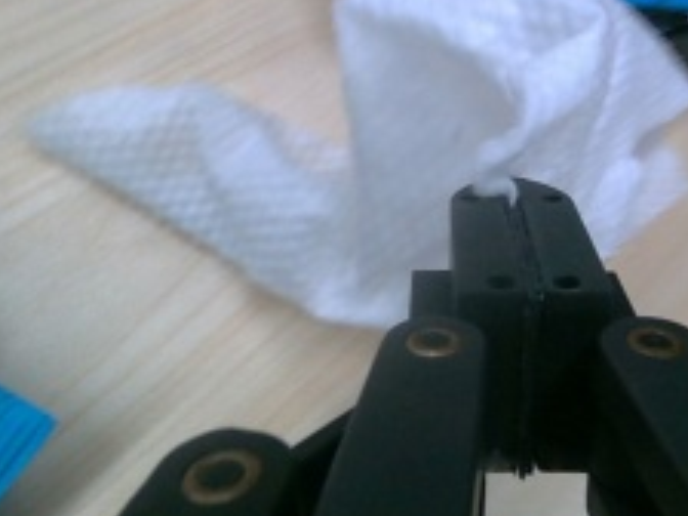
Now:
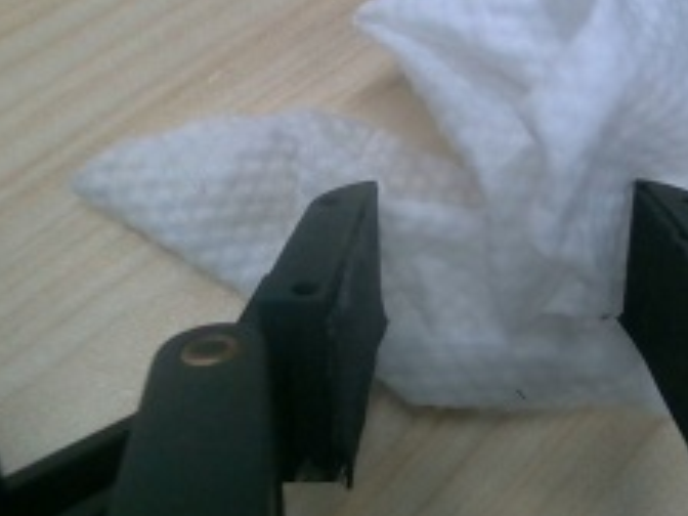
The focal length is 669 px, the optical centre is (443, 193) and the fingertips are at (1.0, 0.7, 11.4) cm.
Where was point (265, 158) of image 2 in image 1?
[172, 115]
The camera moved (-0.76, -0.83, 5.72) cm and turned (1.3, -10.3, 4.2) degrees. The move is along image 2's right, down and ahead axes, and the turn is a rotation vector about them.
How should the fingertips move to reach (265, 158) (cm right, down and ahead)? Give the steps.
In image 1: (172, 115)
Lens distortion: small, but the parallax is too slight for a reliable depth
Depth ≈ 11.9 cm
Right of the camera = (x - centre x) · depth / focal length = (265 - 443) · 11.9 / 669 = -3.2 cm
Down from the camera = (y - centre y) · depth / focal length = (158 - 193) · 11.9 / 669 = -0.6 cm
Offset = (right, down, depth) - fingertips = (-3.2, -0.6, 11.9) - (1.0, 0.7, 11.4) = (-4.2, -1.3, 0.5) cm
If I closed now, would that point be between the fingertips? maybe
